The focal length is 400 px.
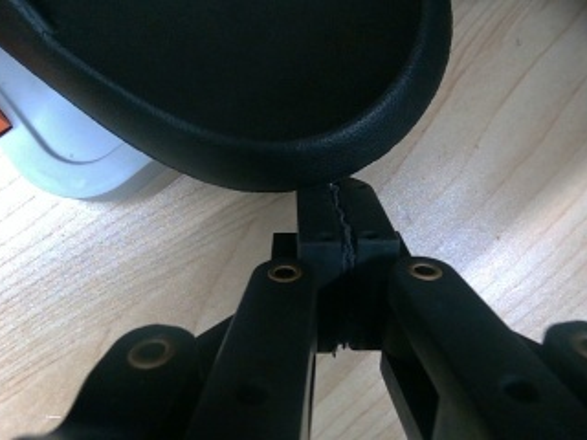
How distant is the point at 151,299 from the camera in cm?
12.2

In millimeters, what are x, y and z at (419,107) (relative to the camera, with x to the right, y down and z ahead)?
(29, -26, 92)

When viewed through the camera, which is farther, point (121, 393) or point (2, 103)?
point (2, 103)

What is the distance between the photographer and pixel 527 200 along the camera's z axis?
0.12 m

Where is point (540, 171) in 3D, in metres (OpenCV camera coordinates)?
(0.078, -0.015, 0.123)

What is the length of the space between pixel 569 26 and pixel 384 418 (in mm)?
137

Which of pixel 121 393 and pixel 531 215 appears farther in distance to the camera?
pixel 531 215

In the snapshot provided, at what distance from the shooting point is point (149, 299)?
4.79 inches

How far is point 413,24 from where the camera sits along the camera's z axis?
9.2cm

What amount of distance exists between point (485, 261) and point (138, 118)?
0.11m

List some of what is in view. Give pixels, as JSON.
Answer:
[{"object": "black padded shell", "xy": [235, 83]}]

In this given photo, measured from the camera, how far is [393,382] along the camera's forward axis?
77mm

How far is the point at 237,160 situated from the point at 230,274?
0.04 m

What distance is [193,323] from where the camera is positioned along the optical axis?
0.12 metres

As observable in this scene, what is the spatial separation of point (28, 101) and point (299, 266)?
0.309 feet

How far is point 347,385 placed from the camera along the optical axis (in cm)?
12.2

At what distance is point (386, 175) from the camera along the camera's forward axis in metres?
0.12
